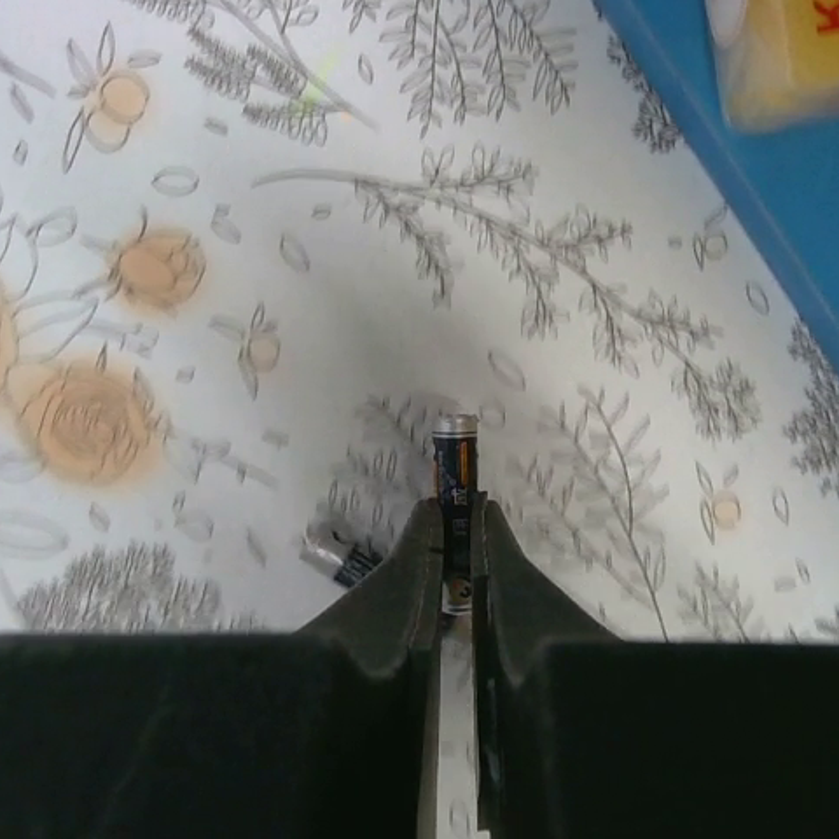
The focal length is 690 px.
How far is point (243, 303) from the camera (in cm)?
15.7
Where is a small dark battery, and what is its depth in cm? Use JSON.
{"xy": [457, 429], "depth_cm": 14.4}
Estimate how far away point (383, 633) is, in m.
0.078
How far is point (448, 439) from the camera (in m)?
0.143
